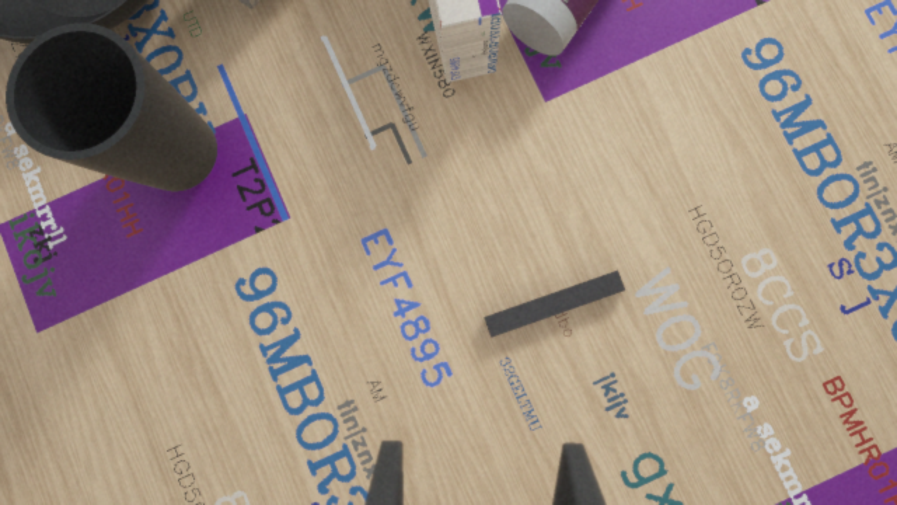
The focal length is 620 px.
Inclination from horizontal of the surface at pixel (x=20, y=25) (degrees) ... 41
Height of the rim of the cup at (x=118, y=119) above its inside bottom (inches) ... 4.2
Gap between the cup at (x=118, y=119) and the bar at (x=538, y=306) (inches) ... 8.1
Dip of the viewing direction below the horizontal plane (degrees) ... 83
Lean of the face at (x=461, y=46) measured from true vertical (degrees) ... 0
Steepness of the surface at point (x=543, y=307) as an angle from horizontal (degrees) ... 0
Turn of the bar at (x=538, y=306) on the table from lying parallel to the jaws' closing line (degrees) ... 20
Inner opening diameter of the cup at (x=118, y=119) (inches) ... 2.5
